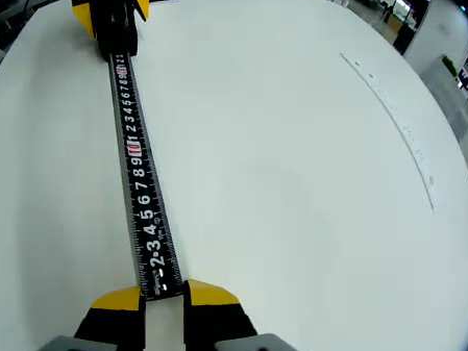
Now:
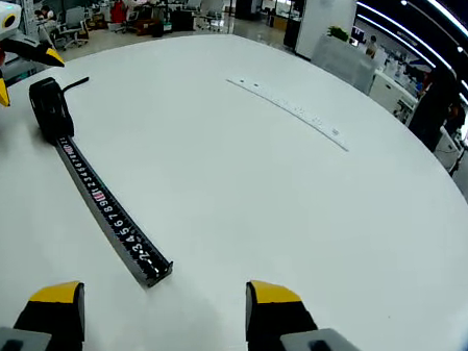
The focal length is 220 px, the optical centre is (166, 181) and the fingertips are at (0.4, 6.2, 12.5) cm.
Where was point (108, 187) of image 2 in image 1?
[150, 140]
